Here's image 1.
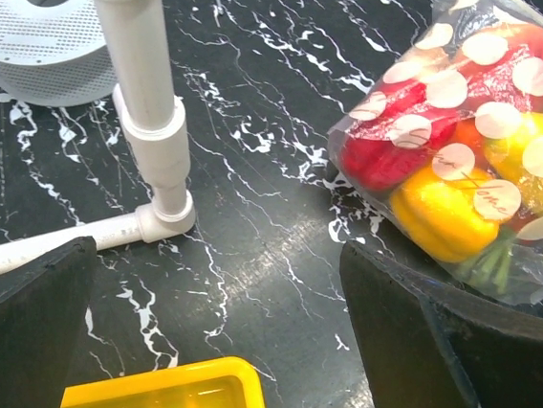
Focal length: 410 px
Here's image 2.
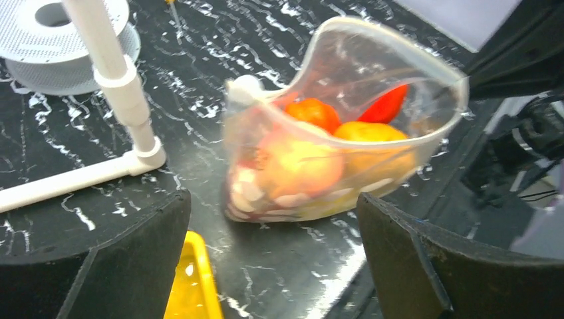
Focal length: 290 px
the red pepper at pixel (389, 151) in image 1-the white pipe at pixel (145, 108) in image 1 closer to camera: the white pipe
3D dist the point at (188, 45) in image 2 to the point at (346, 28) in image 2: 15.1 in
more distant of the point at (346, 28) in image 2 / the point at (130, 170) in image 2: the point at (130, 170) in image 2
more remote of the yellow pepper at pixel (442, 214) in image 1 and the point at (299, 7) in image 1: the point at (299, 7) in image 1
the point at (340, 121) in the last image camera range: 12.1 in
